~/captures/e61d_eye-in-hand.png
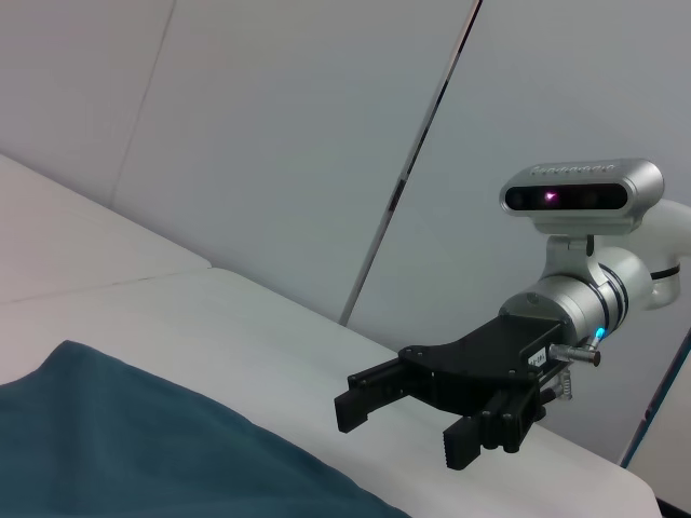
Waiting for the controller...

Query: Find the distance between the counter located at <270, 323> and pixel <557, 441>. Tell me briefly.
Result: Around 347mm.
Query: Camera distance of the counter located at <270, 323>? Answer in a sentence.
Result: It's 747mm away.
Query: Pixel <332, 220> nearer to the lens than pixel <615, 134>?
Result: nope
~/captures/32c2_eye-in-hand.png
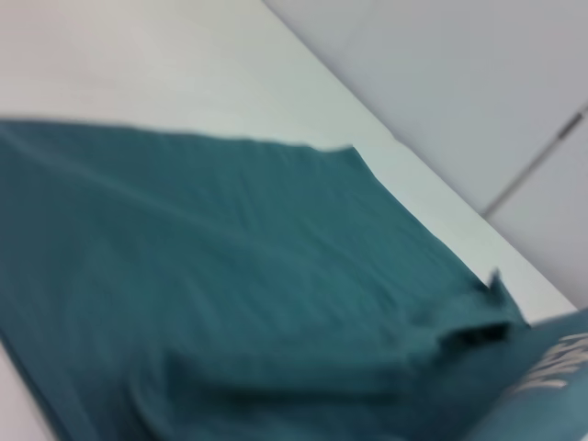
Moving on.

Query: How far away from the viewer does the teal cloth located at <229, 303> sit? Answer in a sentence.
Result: The camera is 348mm from the teal cloth located at <229, 303>.
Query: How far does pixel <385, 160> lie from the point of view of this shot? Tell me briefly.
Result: 806mm.
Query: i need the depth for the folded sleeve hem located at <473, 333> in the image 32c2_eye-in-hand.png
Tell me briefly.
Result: Roughly 502mm.
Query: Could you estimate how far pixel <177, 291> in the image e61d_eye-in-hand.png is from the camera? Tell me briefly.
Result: 726mm.
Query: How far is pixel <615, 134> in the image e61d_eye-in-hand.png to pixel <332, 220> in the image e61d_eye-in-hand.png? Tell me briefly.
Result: Roughly 338mm.
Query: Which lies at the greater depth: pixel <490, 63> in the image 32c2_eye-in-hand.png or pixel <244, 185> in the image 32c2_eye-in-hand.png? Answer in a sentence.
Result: Pixel <490, 63> in the image 32c2_eye-in-hand.png is the more distant one.
